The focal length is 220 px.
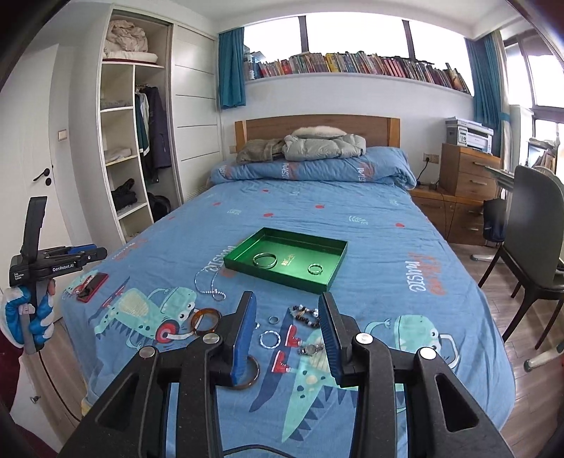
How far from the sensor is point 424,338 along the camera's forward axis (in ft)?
1.109

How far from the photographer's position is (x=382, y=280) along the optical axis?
515 mm

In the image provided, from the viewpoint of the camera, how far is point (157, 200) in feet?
5.231

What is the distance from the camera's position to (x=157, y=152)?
1365 millimetres

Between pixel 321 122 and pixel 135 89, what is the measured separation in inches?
65.81

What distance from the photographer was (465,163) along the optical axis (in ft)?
4.011

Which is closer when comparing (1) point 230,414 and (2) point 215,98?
(1) point 230,414

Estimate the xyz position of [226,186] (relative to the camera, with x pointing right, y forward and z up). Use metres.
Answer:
(-0.451, 1.536, 0.400)

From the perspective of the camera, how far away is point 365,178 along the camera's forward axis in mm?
1414

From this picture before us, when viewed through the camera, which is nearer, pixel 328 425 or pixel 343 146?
pixel 328 425

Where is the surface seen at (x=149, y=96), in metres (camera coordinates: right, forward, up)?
(-1.097, 1.189, 1.150)

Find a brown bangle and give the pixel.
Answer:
(252, 377)

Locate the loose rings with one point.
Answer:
(270,340)

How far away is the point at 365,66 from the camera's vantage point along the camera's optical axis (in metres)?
1.406

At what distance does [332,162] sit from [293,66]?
1158 mm

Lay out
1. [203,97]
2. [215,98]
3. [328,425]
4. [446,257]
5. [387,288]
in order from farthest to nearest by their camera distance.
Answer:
[215,98] > [203,97] > [446,257] > [387,288] > [328,425]

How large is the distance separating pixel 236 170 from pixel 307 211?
90.0 centimetres

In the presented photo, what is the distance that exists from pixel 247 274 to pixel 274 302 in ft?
0.439

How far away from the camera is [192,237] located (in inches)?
31.34
